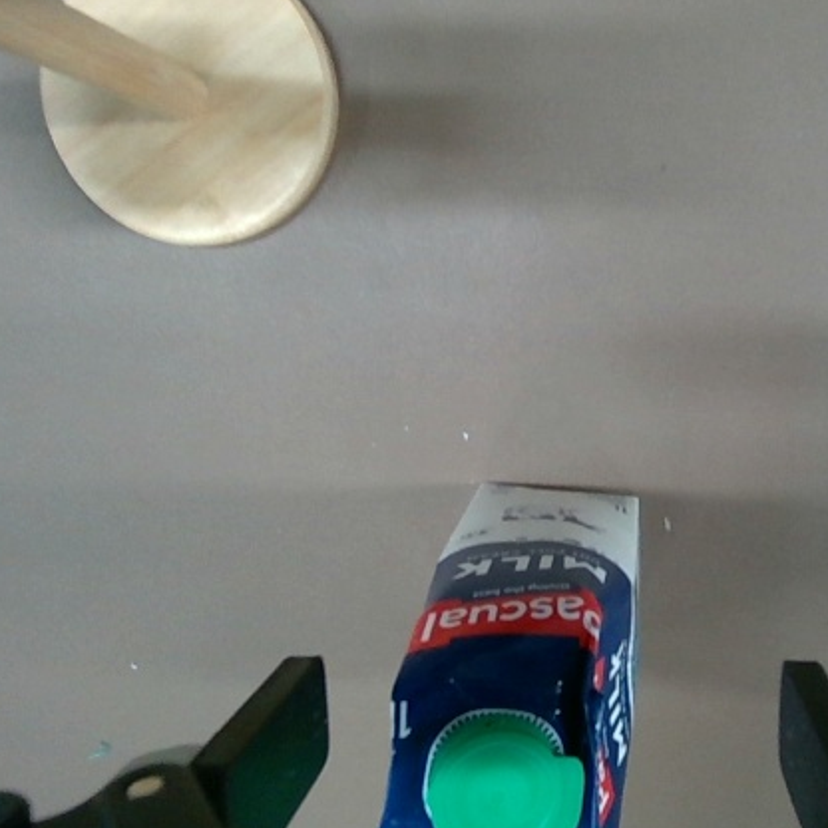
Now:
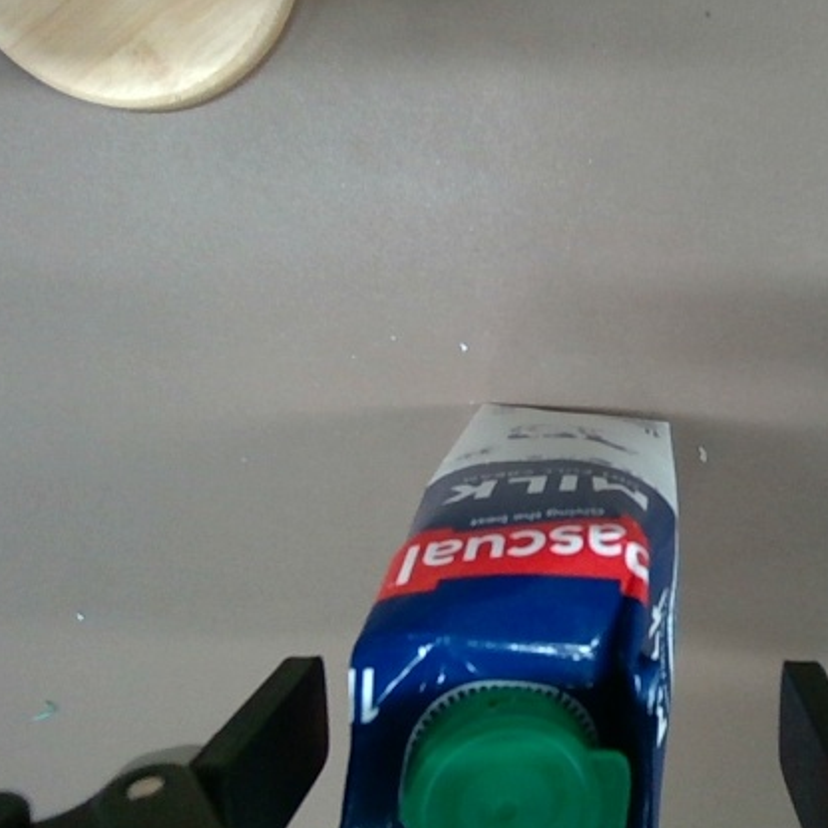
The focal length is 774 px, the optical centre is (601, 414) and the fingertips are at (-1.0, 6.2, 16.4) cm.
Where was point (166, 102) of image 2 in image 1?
[223, 240]
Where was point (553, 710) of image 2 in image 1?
[531, 729]
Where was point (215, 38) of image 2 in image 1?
[266, 191]
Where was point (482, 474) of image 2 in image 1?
[481, 554]
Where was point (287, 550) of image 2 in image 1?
[317, 607]
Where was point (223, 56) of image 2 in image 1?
[272, 204]
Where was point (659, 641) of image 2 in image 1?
[619, 682]
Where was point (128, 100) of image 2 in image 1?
[193, 239]
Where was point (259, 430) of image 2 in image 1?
[293, 506]
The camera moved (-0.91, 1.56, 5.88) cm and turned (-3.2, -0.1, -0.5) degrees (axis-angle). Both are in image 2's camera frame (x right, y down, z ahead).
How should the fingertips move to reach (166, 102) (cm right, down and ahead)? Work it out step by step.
In image 1: (223, 240)
Lens distortion: small
With the camera's turn undone = (223, 240) rotated by (3.2, 0.1, 0.5) degrees = (221, 191)
Parallax in y = 191 - 102 = 89 px
Pixels from centre = 191 - 414 = -223 px
Depth = (focal length · move down - pixels from centre · move ahead) / parallax = (774 · 1.56 - (-223) · 5.88) / 89 = (1207.44 - (-1311.24)) / 89 = 2518.68 / 89 = 28.3 cm
Right of the camera ≈ -16.1 cm
Down from the camera ≈ -11.6 cm
Offset = (right, down, depth) - fingertips = (-16.1, -11.6, 28.3) - (-1.0, 6.2, 16.4) = (-15.1, -17.8, 11.9) cm
Between the fingers? no
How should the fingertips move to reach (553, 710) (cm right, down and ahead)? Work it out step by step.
In image 1: (531, 729)
Lens distortion: small
With the camera's turn undone = (531, 729) rotated by (3.2, 0.1, 0.5) degrees = (531, 679)
Parallax in y = 679 - 710 = -31 px
Pixels from centre = 679 - 414 = 265 px
Depth = (focal length · move down - pixels from centre · move ahead) / parallax = (774 · 1.56 - 265 · 5.88) / (-31) = (1207.44 - 1558.2) / (-31) = -350.76 / (-31) = 11.3 cm
Right of the camera = (x - centre x) · depth / focal length = (553 - 601) · 11.3 / 774 = -0.7 cm
Down from the camera = (y - centre y) · depth / focal length = (710 - 414) · 11.3 / 774 = 4.3 cm
Offset = (right, down, depth) - fingertips = (-0.7, 4.3, 11.3) - (-1.0, 6.2, 16.4) = (0.3, -1.9, -5.1) cm
Between the fingers? no
